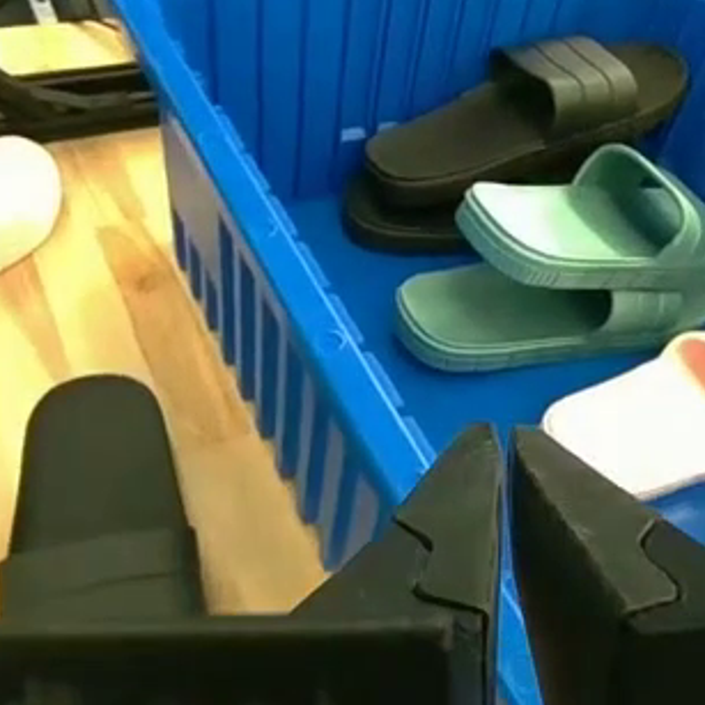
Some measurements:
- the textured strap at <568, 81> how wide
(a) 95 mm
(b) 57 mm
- a
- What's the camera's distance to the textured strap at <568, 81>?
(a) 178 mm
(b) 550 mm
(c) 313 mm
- b
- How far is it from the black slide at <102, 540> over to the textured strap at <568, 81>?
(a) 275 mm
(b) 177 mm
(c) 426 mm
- c
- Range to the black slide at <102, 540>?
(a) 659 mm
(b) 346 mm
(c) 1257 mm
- b
